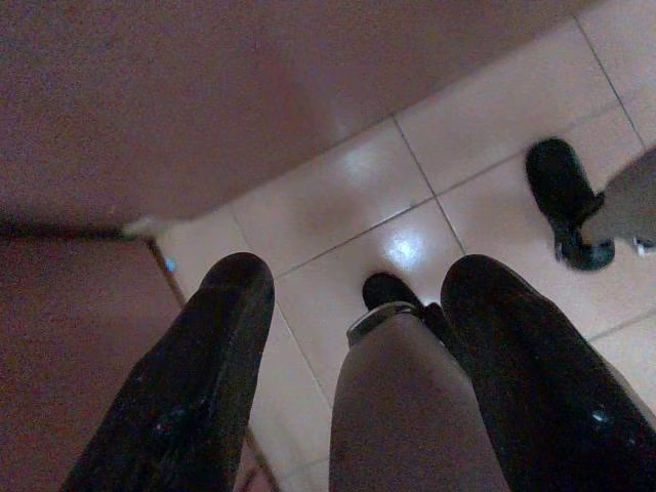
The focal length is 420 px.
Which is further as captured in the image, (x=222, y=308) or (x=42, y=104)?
(x=42, y=104)

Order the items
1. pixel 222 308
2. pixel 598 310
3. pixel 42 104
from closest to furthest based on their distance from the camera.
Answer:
pixel 222 308 → pixel 42 104 → pixel 598 310

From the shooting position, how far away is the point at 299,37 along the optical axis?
0.920ft

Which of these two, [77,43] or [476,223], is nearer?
[77,43]

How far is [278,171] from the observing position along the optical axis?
1.973 ft

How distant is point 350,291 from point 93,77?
463mm

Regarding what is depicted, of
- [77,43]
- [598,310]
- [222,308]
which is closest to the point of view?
[222,308]

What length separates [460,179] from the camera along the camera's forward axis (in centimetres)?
59.9

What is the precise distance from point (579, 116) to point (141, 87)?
57.1cm

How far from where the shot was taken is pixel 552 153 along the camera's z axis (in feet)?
1.870

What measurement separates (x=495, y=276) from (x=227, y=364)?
0.058 metres

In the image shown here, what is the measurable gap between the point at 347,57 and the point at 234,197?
0.331 meters

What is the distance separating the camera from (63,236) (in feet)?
1.486

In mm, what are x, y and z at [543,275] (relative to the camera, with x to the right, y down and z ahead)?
(310, 47, 592)

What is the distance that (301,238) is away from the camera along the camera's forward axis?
630mm

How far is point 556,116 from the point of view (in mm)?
578

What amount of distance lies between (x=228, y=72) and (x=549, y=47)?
50.1cm

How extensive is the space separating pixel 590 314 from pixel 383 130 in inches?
15.66

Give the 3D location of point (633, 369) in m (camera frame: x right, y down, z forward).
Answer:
(0.437, 0.182, 0.585)

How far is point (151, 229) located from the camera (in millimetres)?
605

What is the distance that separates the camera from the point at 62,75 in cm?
21.3

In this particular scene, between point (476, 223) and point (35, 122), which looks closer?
point (35, 122)

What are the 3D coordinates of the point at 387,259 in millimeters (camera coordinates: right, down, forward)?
(88, 25, 618)
